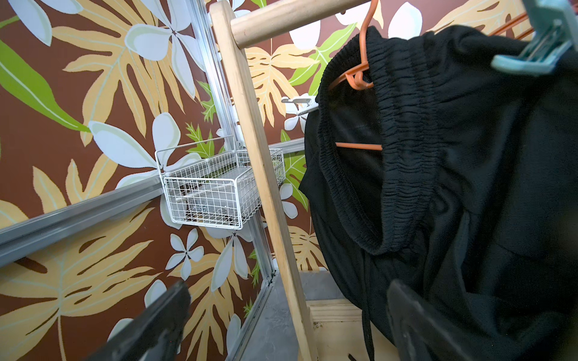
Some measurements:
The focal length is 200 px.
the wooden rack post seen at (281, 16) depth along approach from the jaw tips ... 0.211 m
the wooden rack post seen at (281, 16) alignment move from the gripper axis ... left: 0.006 m; up: 0.136 m
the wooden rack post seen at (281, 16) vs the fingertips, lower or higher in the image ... higher
